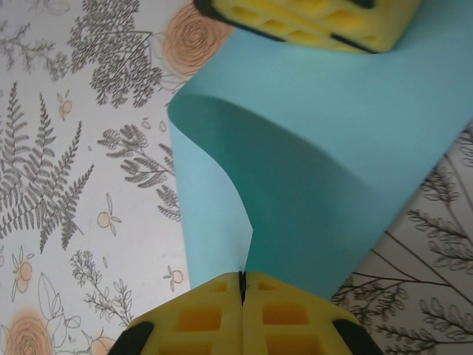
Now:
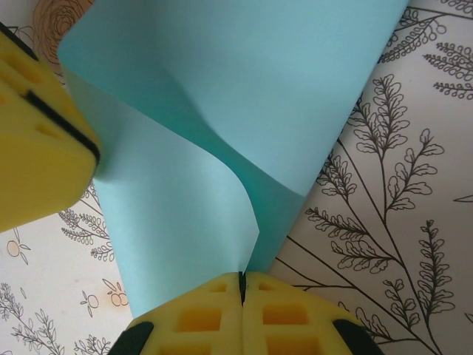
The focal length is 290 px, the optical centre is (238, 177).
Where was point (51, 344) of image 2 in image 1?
[124, 313]
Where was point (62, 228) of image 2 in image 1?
[158, 206]
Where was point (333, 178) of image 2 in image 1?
[437, 186]
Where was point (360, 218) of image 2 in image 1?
[460, 223]
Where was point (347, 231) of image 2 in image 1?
[447, 234]
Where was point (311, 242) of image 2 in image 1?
[410, 240]
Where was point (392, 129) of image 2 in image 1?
out of view
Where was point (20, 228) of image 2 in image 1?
[115, 202]
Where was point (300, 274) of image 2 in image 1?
[395, 268]
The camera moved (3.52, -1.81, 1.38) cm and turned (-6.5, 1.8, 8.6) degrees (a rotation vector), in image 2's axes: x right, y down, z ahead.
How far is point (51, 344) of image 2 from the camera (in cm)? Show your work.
Match in image 1: (124, 313)
Lens distortion: small
With the camera's turn undone = (124, 313) rotated by (6.5, -1.8, -8.6) degrees = (138, 291)
Parallax in x = 138 - 51 = 87 px
Pixels from centre = 138 - 238 = -100 px
Depth = (focal length * move right - pixels from centre * move ahead) / parallax = (290 * 3.52 - (-100) * 1.38) / 87 = (1020.8 - (-138)) / 87 = 1158.8 / 87 = 13.3 cm
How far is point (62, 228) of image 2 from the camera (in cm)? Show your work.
Match in image 1: (158, 206)
Lens distortion: small
With the camera's turn undone = (158, 206) rotated by (6.5, -1.8, -8.6) degrees = (152, 186)
Parallax in x = 152 - 62 = 90 px
Pixels from centre = 152 - 238 = -86 px
Depth = (focal length * move right - pixels from centre * move ahead) / parallax = (290 * 3.52 - (-86) * 1.38) / 90 = (1020.8 - (-118.68)) / 90 = 1139.48 / 90 = 12.7 cm
